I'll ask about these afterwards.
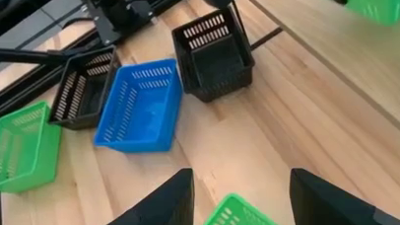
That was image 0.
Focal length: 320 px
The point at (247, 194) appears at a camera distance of 16.4in.
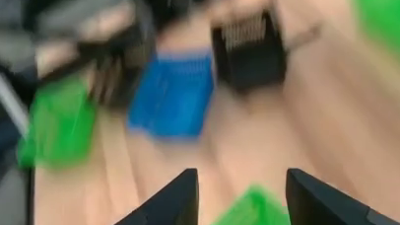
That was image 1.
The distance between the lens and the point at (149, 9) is 27.7in.
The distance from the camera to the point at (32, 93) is 29.9in.
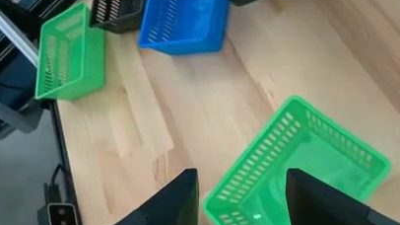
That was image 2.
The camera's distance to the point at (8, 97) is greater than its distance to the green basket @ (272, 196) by 33.7in.
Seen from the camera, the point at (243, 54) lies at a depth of 17.0in.
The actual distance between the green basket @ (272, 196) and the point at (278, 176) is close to 1.0in.
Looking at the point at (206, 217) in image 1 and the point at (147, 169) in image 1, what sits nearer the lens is the point at (206, 217) in image 1.
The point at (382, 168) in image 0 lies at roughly 14.5in from the camera.
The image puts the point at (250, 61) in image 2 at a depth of 16.7in.
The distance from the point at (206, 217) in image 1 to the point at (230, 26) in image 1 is 13.4in.
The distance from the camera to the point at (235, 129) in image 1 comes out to 19.7in.
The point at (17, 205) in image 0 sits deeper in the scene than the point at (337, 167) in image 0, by 6.8in.
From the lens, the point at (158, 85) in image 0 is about 22.7in away.
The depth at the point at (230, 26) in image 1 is 23.2in.
